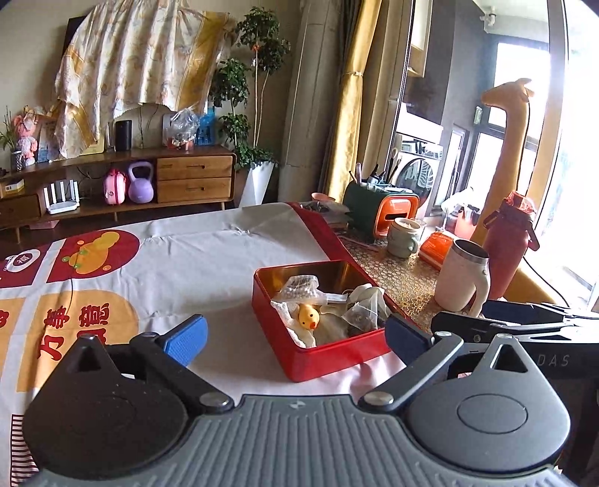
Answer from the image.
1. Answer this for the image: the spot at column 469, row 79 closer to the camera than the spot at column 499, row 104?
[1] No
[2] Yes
[1] No
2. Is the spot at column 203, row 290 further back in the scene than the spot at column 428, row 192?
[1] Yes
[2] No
[2] No
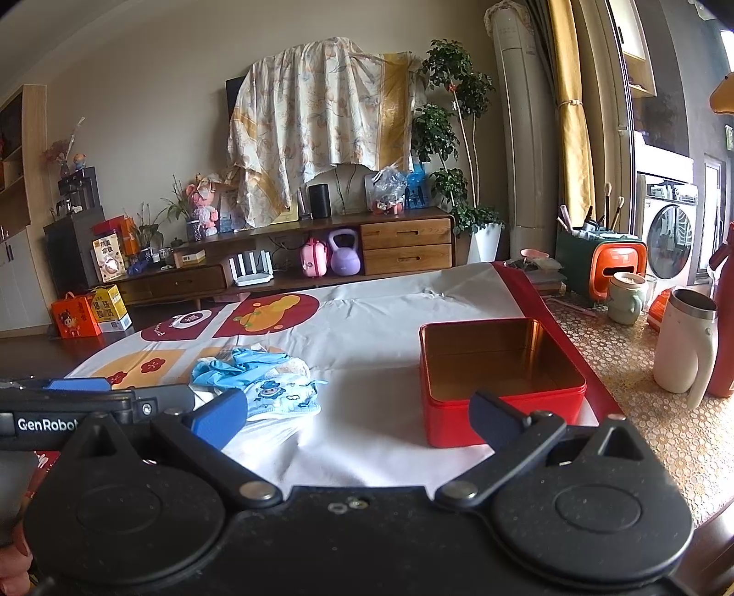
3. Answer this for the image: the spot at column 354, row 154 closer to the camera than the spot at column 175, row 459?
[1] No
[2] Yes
[1] No
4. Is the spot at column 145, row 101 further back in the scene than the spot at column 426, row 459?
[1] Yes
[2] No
[1] Yes
